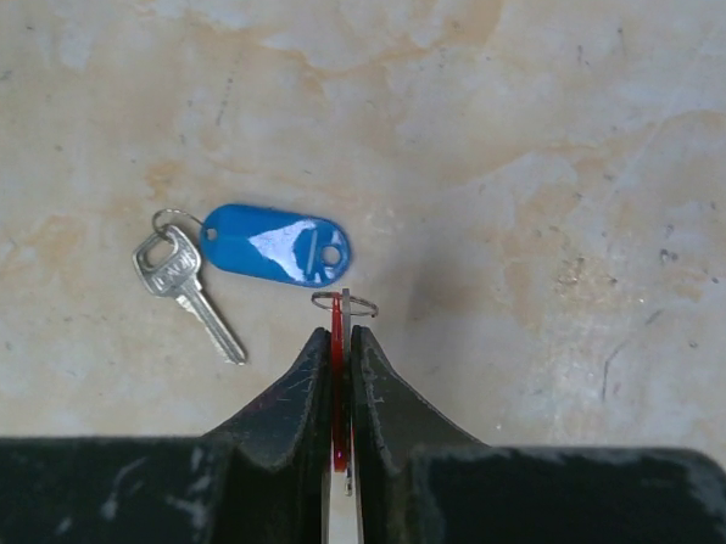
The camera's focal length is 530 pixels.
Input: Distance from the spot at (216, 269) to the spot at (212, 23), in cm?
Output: 8.0 cm.
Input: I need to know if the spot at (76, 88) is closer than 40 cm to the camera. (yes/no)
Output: Yes.
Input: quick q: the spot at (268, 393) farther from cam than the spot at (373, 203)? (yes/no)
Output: No.
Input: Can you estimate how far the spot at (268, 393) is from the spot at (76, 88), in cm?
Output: 14.6 cm.
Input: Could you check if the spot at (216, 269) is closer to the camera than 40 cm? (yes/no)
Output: Yes.
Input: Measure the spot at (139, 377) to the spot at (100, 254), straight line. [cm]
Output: 4.5 cm.
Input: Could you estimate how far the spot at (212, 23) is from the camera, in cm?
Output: 16.8 cm.
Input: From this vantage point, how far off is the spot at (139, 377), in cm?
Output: 18.5 cm.
